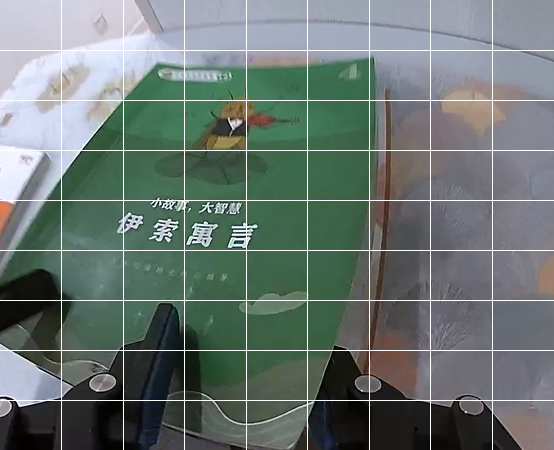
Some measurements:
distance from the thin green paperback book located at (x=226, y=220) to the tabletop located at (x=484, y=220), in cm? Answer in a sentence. The thin green paperback book located at (x=226, y=220) and the tabletop located at (x=484, y=220) sit about 15.7 cm from each other.
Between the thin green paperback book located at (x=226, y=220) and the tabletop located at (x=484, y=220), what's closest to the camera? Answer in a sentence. Depth-wise, of the thin green paperback book located at (x=226, y=220) and the tabletop located at (x=484, y=220), the nearer is the thin green paperback book.
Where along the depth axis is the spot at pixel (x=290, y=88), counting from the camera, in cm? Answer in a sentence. The camera sees the spot at pixel (x=290, y=88) at a depth of 23.1 cm.
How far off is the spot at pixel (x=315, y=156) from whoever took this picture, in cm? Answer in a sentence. From where the picture was taken, the spot at pixel (x=315, y=156) is about 18.8 cm away.
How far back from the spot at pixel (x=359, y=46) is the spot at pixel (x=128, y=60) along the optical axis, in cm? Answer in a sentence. Behind the spot at pixel (x=359, y=46), at a greater camera distance, sits the spot at pixel (x=128, y=60), by 5.7 cm.
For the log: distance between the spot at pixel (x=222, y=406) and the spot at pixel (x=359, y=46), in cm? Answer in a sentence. The spot at pixel (x=222, y=406) and the spot at pixel (x=359, y=46) are 29.9 cm apart.
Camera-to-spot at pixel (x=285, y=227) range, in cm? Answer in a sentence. The distance between the lens and the spot at pixel (x=285, y=227) is 15.9 cm.
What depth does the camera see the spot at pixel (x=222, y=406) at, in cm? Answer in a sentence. The picture puts the spot at pixel (x=222, y=406) at a depth of 10.1 cm.
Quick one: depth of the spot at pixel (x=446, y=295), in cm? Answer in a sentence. The spot at pixel (x=446, y=295) lies at roughly 17.8 cm from the camera.
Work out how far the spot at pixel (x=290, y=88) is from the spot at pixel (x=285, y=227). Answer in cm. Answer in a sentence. The distance separating the spot at pixel (x=290, y=88) and the spot at pixel (x=285, y=227) is roughly 11.9 cm.
